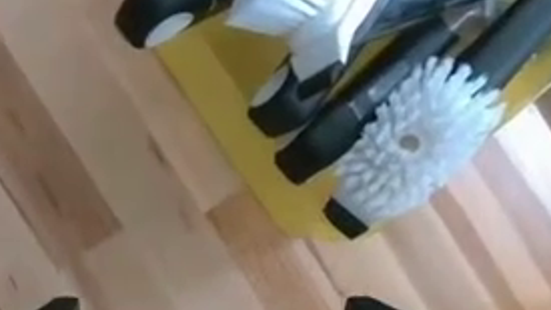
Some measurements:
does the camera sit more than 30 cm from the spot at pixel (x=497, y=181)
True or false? True.
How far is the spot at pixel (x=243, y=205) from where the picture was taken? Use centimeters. Around 38.3 cm.
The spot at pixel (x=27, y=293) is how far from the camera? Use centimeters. Roughly 32.0 cm from the viewpoint.
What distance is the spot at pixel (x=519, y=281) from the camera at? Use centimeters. Roughly 45.4 cm.
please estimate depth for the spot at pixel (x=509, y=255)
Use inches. About 17.9 in from the camera.
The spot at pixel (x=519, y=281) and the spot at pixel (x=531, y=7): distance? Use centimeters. Approximately 17.4 cm.
